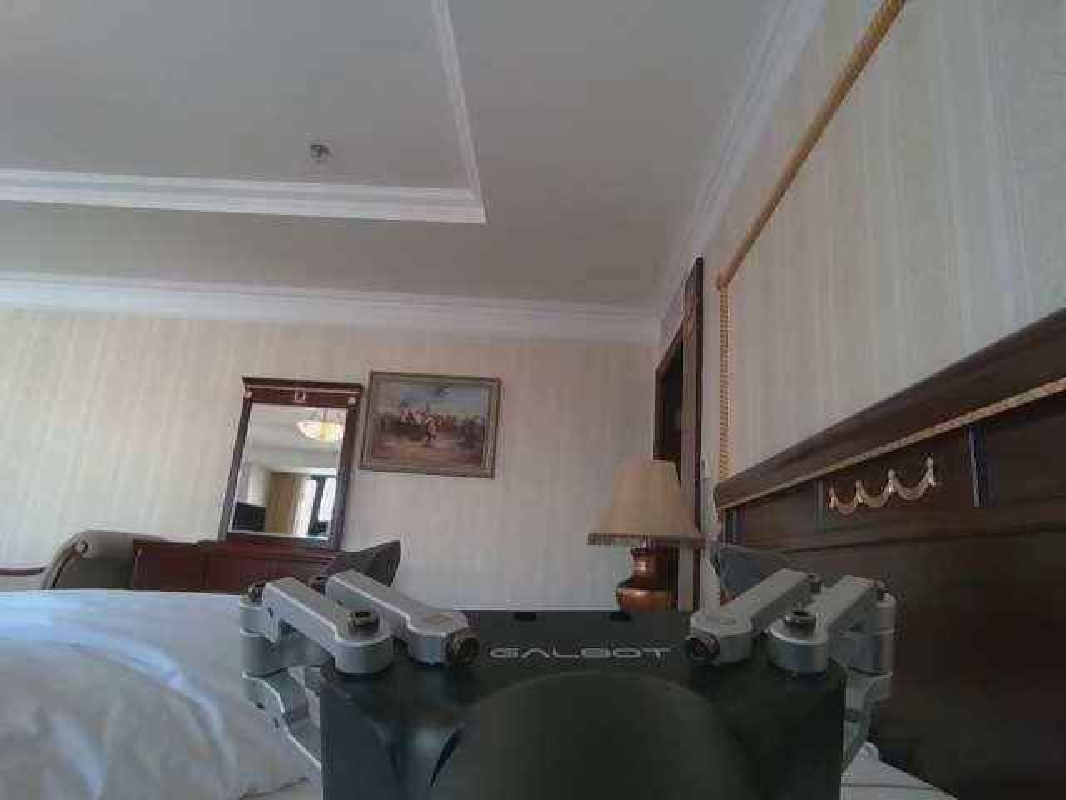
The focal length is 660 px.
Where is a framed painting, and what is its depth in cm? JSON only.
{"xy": [430, 424], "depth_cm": 388.5}
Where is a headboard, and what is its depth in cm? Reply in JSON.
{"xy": [960, 529], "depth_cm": 83.7}
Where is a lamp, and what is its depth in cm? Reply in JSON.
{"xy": [645, 517], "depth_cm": 234.2}
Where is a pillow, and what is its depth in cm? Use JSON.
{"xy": [124, 704], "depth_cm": 71.4}
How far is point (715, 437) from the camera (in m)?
2.360
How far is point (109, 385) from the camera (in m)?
4.020
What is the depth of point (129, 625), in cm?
82.4
